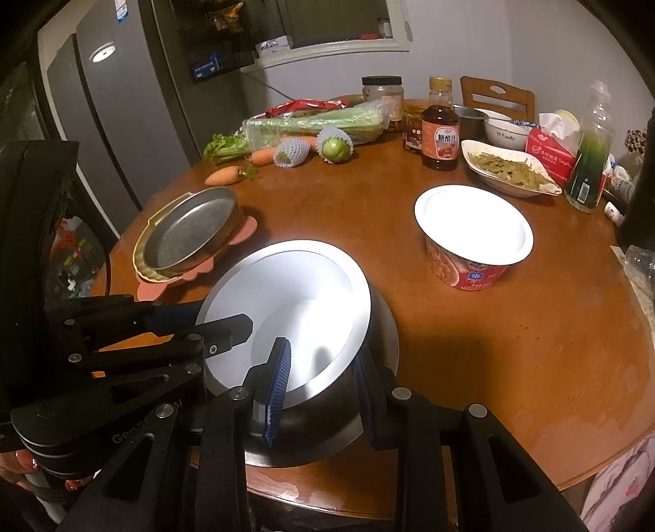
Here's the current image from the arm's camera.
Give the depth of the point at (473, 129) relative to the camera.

The point at (473, 129) is at a depth of 39.9 cm.

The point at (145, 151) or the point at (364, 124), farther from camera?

Seen from the camera, of the point at (145, 151) and the point at (364, 124) the further one is the point at (145, 151).

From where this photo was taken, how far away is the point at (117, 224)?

The point at (117, 224) appears at a camera distance of 119.6 cm.

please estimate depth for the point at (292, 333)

In this image, the depth of the point at (292, 333) is roughly 16.8 cm.

